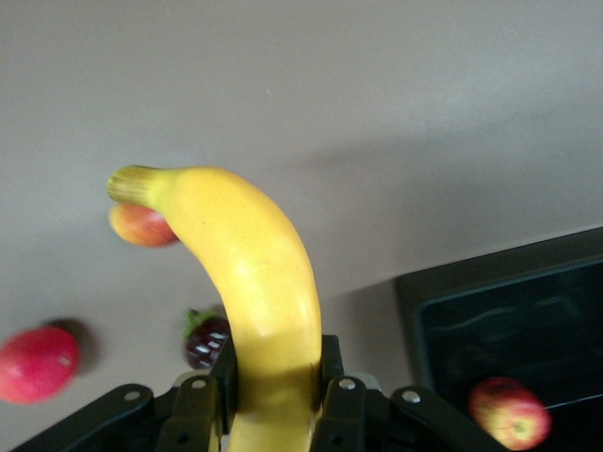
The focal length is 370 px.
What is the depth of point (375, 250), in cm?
42.4
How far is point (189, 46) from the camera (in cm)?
37.8
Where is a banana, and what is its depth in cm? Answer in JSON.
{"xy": [241, 237], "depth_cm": 13.3}
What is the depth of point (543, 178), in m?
0.418
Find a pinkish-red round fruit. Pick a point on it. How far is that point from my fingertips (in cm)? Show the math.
Where the fingertips would meet: pixel (281, 368), depth: about 16.4 cm
Pinkish-red round fruit: pixel (40, 357), depth: about 36.9 cm
Ahead = object depth - fingertip depth = 36.9 - 16.4 = 20.5 cm
Right of the fingertips: about -25.8 cm
Down from the fingertips: about 6.8 cm
Total distance = sqrt(ahead^2 + right^2 + down^2) = sqrt(20.5^2 + (-25.8)^2 + 6.8^2) = 33.6 cm
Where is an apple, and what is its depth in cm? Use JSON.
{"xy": [505, 409], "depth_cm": 38.9}
